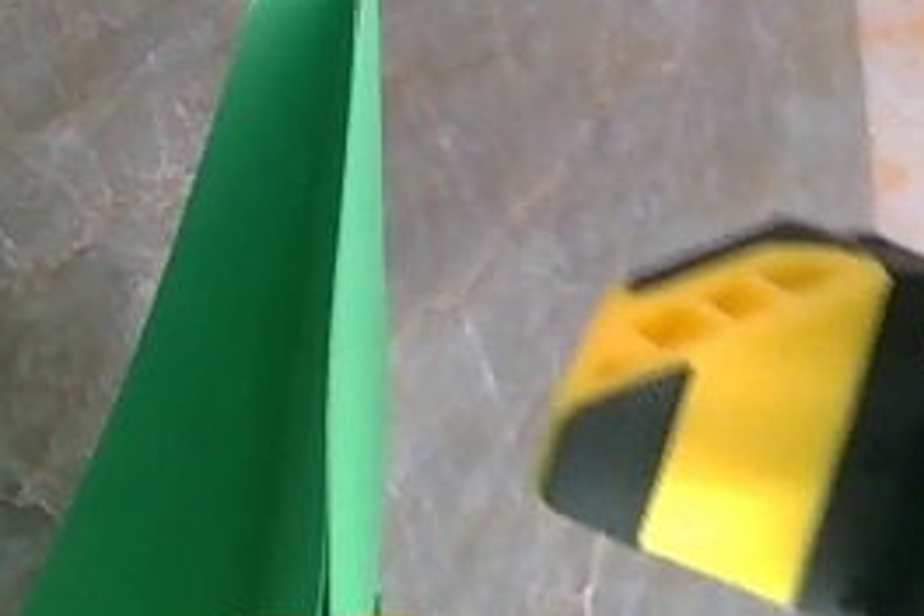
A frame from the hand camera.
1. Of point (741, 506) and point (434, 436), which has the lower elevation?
Point (434, 436)
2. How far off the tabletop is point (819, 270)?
0.087 m
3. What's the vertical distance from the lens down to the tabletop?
0.144 m
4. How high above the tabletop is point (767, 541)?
0.079 m
